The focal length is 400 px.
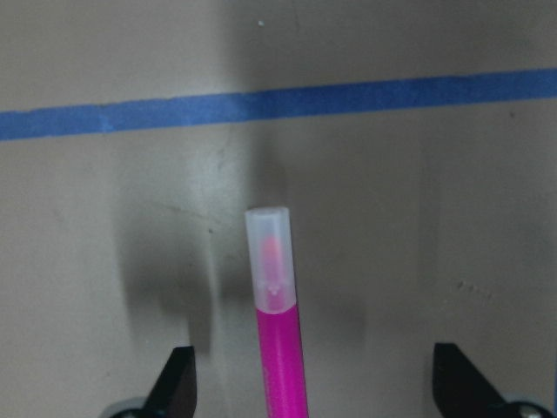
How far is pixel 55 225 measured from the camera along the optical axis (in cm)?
15.2

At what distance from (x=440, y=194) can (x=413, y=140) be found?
0.87 inches

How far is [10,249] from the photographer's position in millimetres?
154

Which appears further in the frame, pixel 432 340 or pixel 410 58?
pixel 432 340

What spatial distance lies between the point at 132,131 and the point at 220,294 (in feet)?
0.23

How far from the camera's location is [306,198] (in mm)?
145

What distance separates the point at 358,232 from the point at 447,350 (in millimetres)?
51

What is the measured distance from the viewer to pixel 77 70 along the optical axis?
139mm

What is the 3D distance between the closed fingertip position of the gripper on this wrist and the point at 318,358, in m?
0.004

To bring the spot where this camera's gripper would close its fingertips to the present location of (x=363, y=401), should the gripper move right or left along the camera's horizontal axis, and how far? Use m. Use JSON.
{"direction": "right", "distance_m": 0.020}

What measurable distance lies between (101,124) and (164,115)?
0.02 meters

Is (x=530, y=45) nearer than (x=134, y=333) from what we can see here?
Yes

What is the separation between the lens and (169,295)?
0.16 meters

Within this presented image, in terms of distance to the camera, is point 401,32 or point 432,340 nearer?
point 401,32

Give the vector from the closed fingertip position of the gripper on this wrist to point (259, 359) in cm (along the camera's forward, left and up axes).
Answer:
(0.2, 2.1, -0.3)

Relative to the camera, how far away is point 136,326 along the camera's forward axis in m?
0.16

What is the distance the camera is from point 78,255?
0.15 m

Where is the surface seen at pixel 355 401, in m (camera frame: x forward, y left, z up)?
(0.160, -0.029, -0.077)

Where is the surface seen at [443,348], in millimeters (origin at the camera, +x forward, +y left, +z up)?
(141, -56, -49)

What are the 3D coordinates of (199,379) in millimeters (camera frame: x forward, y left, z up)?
(165, 34, -70)

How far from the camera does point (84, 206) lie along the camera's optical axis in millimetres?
150

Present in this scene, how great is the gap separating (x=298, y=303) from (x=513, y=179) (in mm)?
90

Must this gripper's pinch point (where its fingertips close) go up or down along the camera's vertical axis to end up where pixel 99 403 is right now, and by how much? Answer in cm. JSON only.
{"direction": "down", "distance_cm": 2.3}

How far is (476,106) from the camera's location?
0.14 meters
